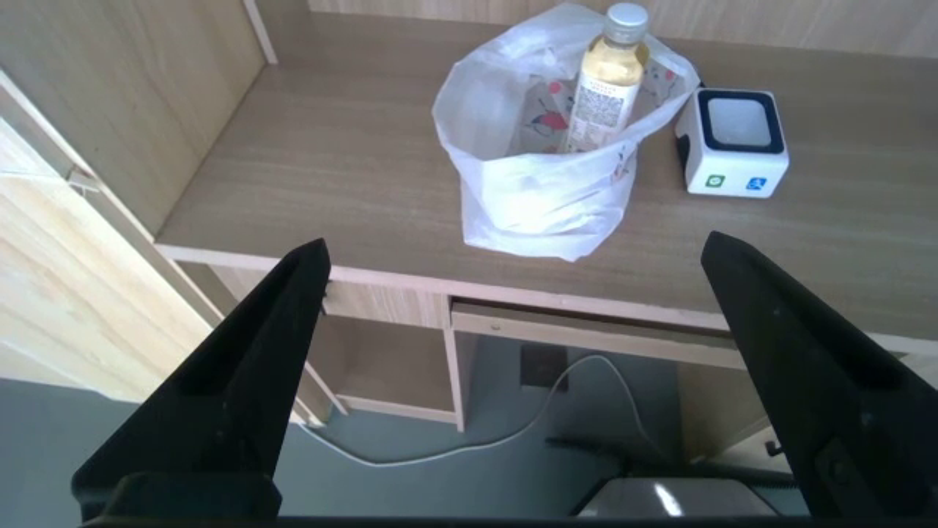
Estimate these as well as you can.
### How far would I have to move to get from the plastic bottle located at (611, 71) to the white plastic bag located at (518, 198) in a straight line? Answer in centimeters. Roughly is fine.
Close to 16 cm.

